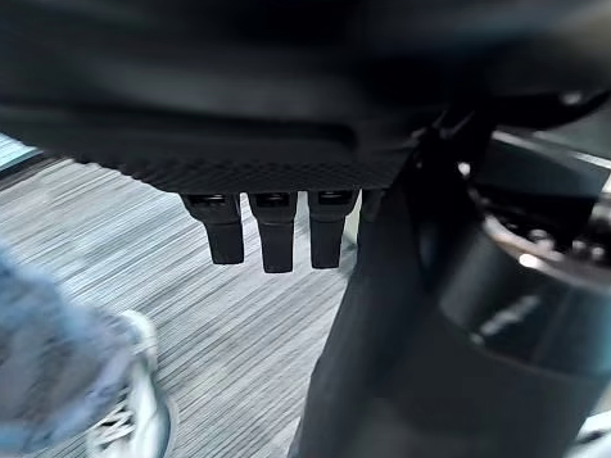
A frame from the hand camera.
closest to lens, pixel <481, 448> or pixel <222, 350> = Pixel <481, 448>.
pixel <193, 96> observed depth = 56mm.
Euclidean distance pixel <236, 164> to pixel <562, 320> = 61mm.
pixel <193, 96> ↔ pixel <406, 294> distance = 45mm.
